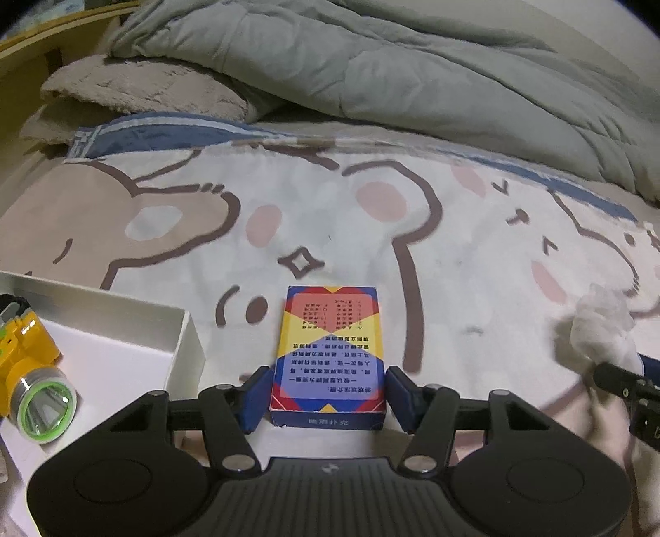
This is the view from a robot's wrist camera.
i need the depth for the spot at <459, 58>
Approximately 38.8 cm.
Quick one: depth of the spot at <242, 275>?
Approximately 22.4 cm.
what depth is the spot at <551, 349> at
Approximately 18.5 cm.
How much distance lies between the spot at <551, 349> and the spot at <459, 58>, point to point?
Approximately 52.0 cm.
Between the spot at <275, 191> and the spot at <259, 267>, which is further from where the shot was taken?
The spot at <275, 191>.
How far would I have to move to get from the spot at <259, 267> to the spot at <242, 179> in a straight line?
Approximately 11.3 cm.
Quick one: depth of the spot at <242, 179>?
Approximately 28.0 cm.
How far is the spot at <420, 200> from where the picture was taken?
Approximately 25.8 cm.
